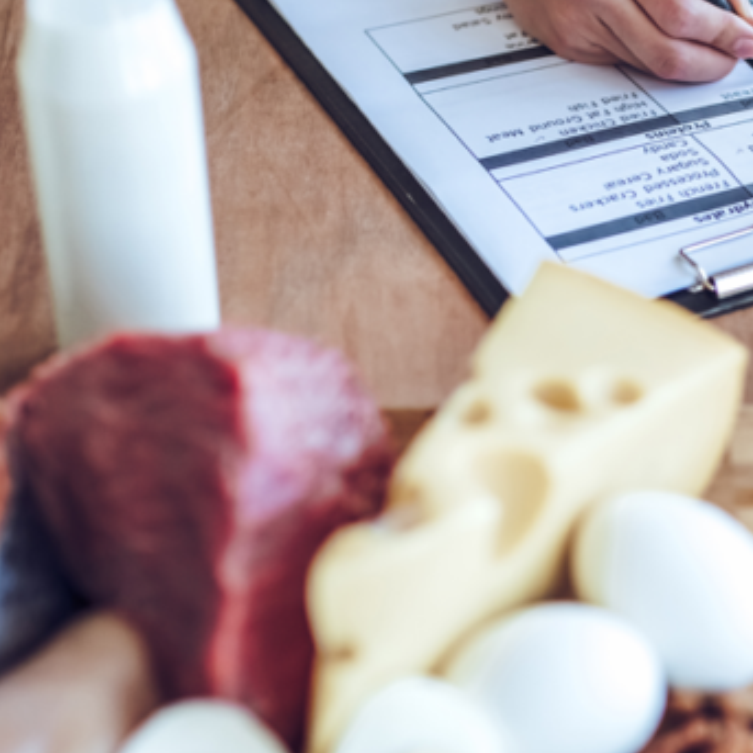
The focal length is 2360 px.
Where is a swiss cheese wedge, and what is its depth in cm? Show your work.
Position in the image: (514, 477)
Edges: (308, 732), (688, 312)
Span in pixels = sqrt((688 - 308)^2 + (732 - 312)^2) = 566 px
True span ≈ 16.7 cm
Depth = focal length * true span / span in pixels = 2360 * 16.7 / 566 = 69.6 cm
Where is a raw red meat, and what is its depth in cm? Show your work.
Position in the image: (203, 497)
Edges: (132, 332), (299, 747)
Span in pixels = sqrt((299 - 132)^2 + (747 - 332)^2) = 447 px
True span ≈ 13.0 cm
Depth = focal length * true span / span in pixels = 2360 * 13.0 / 447 = 68.6 cm
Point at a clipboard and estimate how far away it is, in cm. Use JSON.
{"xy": [721, 253], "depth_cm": 89.2}
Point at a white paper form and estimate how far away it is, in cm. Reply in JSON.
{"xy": [633, 124], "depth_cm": 96.6}
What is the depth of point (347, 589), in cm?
64.6
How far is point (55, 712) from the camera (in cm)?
65.1
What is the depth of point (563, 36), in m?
1.00
